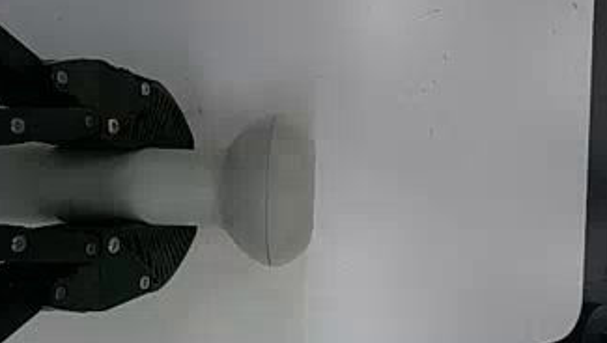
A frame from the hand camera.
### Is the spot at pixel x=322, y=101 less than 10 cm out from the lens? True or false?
False.

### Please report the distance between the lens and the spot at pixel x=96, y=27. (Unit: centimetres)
19.4

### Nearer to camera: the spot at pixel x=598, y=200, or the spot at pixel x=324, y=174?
spot at pixel x=324, y=174

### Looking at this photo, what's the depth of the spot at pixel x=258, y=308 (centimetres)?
23.1

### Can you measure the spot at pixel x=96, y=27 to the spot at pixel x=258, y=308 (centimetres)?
16.6

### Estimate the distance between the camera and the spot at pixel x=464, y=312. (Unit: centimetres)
30.7

